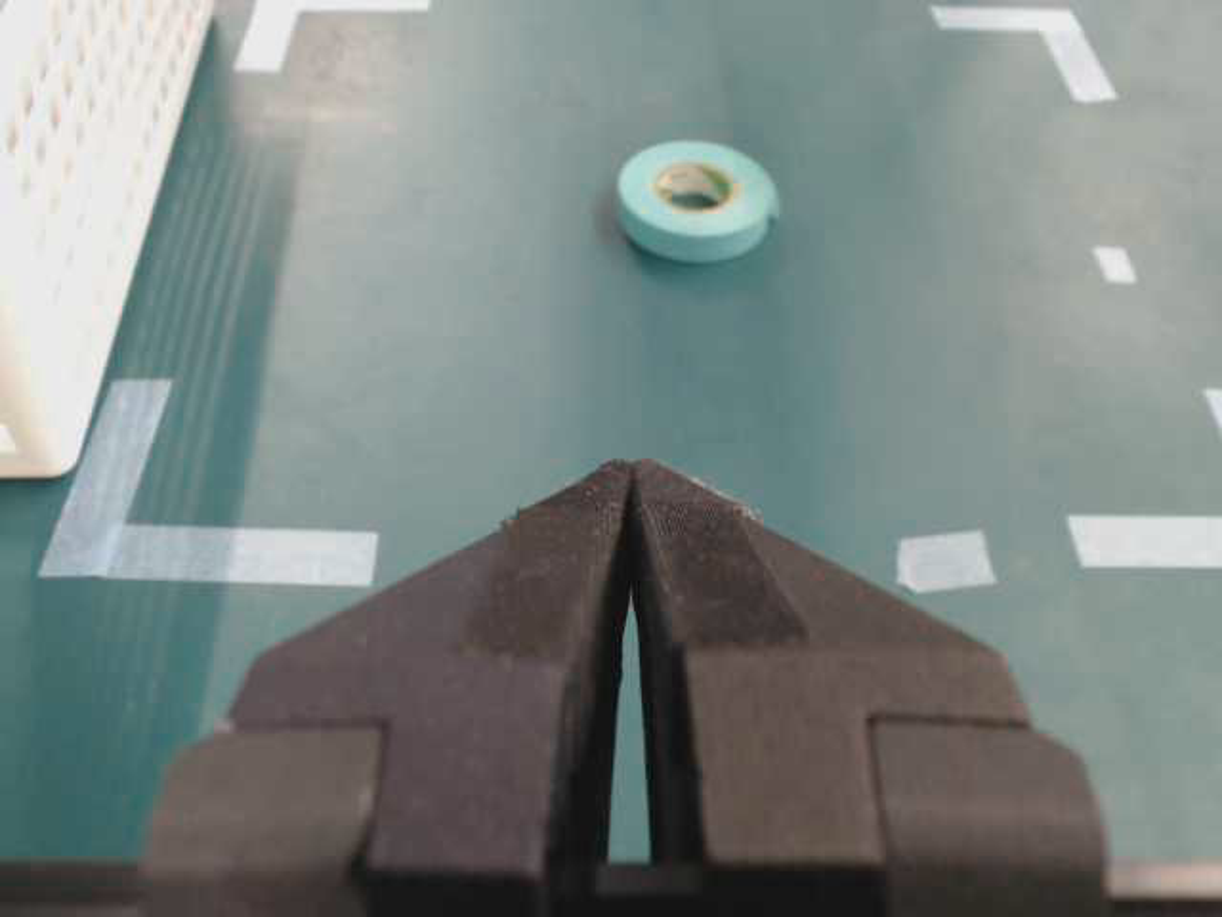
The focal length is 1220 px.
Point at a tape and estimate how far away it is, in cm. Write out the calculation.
Location: (697, 201)
Edges: (619, 202), (778, 202)
Span in the image = 778 - 619 = 159 px
Physical span ≈ 5.4 cm
Depth = focal length * physical span / span in the image = 1220 * 5.4 / 159 = 41.4 cm
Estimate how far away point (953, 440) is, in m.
0.352
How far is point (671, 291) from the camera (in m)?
0.390
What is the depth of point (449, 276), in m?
0.391
